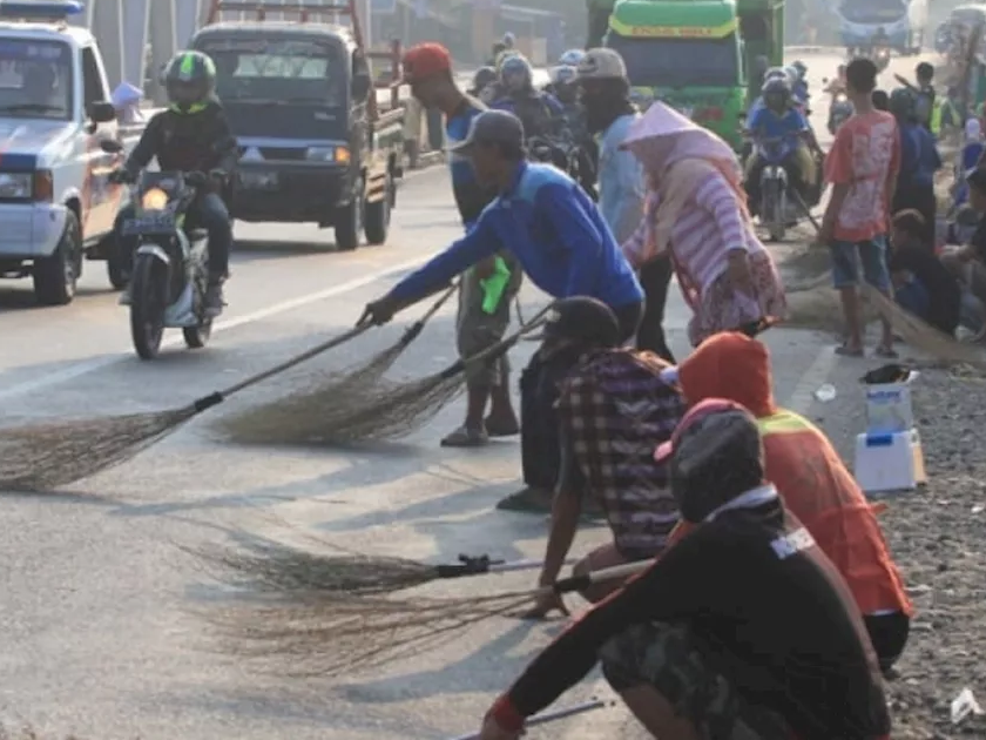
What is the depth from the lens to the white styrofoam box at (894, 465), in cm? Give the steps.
Edge pixels: (853, 461), (923, 461)
Actual size across the line of sight ≈ 28.6 cm
Size in the image = 923 - 853 = 70 px
Focal length ≈ 2810 px
Depth = focal length * actual size / size in the image = 2810 * 28.6 / 70 = 1148.1 cm
